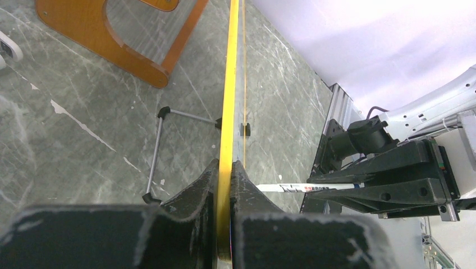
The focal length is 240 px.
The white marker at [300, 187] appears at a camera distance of 27.9cm.
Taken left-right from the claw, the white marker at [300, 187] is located 7.8cm to the right.
